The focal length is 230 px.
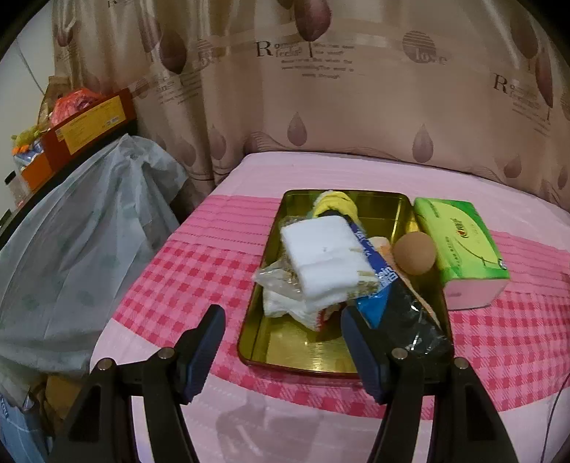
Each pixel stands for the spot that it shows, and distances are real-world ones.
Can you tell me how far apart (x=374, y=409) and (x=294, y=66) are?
57.0cm

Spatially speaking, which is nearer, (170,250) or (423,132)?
(170,250)

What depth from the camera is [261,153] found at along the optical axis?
1.837 feet

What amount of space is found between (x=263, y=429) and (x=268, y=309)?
4.47 inches

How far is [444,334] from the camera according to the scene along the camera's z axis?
0.124 metres

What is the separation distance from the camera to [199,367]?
0.070 metres

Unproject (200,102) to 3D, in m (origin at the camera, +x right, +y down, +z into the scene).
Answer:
(-0.213, -0.336, 0.481)

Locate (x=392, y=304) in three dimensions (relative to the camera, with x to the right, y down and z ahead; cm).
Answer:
(8.2, 5.4, 15.0)

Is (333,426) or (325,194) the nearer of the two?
(333,426)

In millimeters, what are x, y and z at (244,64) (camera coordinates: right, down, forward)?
(-94, -399, 419)

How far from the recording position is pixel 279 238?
25.8cm

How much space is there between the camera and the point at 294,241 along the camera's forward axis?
182 mm

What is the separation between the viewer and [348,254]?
6.24 inches

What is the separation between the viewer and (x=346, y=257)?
0.156m

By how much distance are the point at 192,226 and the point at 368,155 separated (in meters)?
0.400

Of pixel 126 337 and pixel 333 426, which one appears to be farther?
pixel 126 337

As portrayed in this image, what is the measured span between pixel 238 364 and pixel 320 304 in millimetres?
109

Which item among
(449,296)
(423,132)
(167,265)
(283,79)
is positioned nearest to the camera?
(449,296)

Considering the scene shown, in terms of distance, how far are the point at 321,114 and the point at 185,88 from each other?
1.116ft

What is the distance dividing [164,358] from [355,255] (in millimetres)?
138

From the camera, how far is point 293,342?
19.4 cm

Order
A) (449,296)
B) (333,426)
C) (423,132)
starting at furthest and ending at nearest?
(423,132), (449,296), (333,426)

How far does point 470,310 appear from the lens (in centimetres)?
18.1
